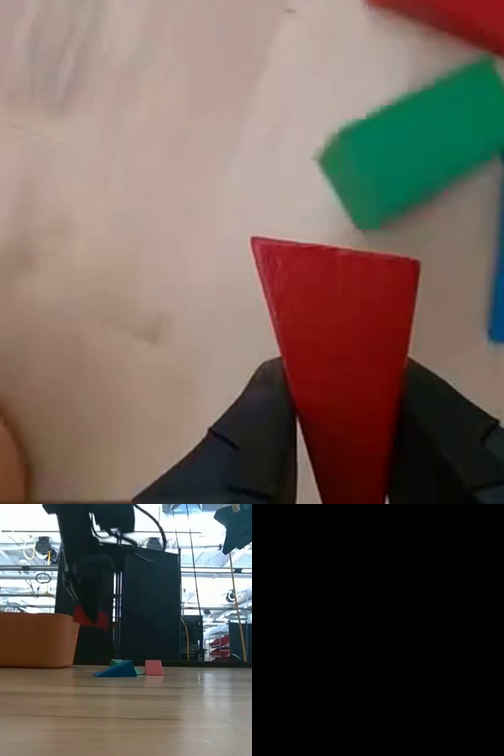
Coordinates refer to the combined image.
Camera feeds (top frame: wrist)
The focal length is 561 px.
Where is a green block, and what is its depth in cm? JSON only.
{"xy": [423, 140], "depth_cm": 16.9}
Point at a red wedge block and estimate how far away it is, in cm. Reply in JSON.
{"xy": [339, 370], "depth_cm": 8.0}
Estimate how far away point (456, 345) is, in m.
0.189
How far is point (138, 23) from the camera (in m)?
0.195
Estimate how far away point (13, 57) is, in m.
0.204
